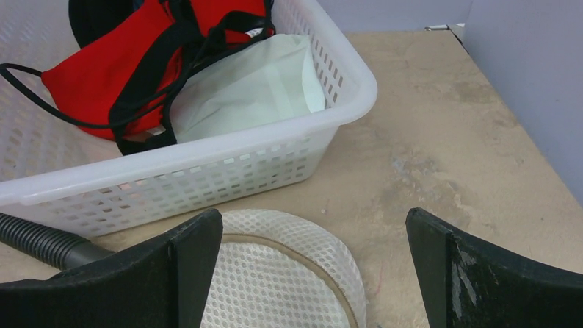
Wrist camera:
<question>In the left-right direction, how far is the white basket located at (89, 202) from the fingers?
Options: right: 13 centimeters | left: 13 centimeters</question>
<answer>left: 13 centimeters</answer>
<question>In the left-right direction, how far is the black hose located at (59, 248) from the fingers?
Options: right: 17 centimeters | left: 17 centimeters</question>
<answer>left: 17 centimeters</answer>
<question>From the tips of the fingers, how far forward along the approach axis is the black hose located at (59, 248)?</question>
<answer>2 centimeters.</answer>
<question>What depth would a depth sensor at the camera report for the white basket located at (89, 202)?
Options: 6 centimeters | 11 centimeters | 32 centimeters | 19 centimeters</question>
<answer>19 centimeters</answer>
